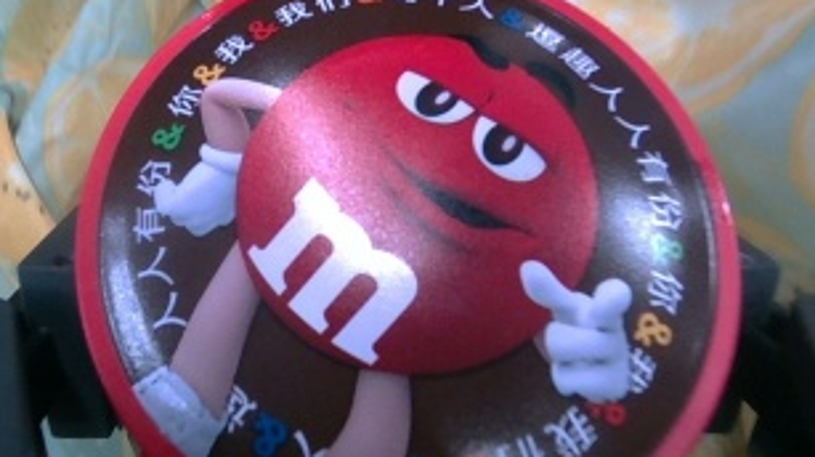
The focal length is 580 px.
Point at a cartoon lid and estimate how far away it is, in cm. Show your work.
Position in the image: (402, 229)
Edges: (80, 225), (731, 225)
Apparent size = 731 - 80 = 651 px
True size: about 7.6 cm
Distance from the camera = focal length * true size / apparent size = 580 * 7.6 / 651 = 6.8 cm
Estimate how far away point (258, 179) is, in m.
0.07
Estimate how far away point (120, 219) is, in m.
0.07
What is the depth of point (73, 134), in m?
0.15
